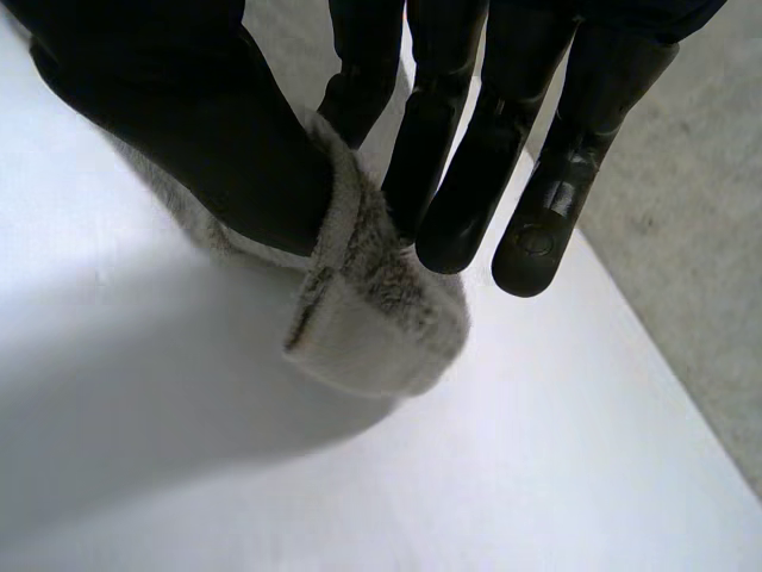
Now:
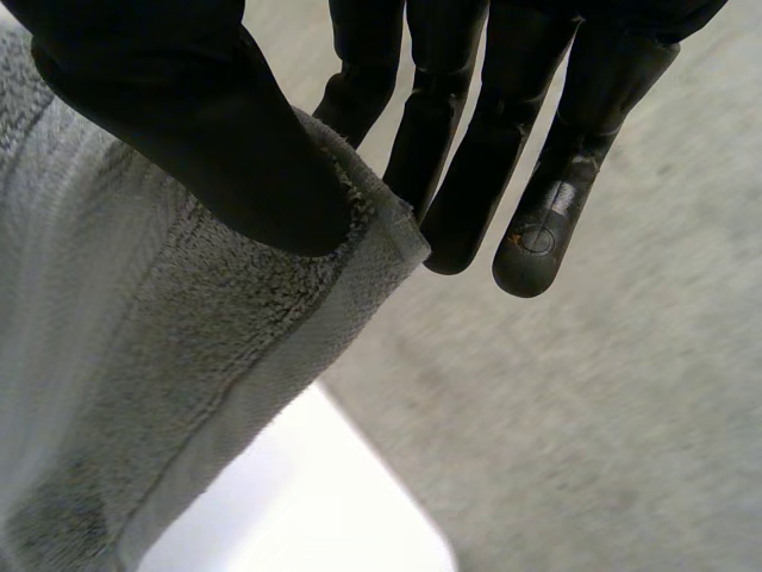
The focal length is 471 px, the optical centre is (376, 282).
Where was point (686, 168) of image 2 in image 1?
out of view
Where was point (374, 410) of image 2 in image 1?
[704, 348]
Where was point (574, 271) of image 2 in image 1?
out of view
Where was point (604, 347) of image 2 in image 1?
out of view
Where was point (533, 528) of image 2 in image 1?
out of view
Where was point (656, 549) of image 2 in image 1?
out of view
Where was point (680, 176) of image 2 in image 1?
out of view
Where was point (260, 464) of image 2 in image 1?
[603, 374]
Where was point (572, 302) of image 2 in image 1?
out of view
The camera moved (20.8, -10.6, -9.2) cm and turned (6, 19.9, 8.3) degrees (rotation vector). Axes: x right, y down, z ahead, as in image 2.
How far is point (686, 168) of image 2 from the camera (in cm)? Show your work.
Same point in image 1: out of view, so can't triangulate
Depth by eye ≈ 60.4 cm
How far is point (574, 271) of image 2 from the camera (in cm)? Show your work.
Same point in image 1: out of view, so can't triangulate
Depth by eye ≈ 66.1 cm
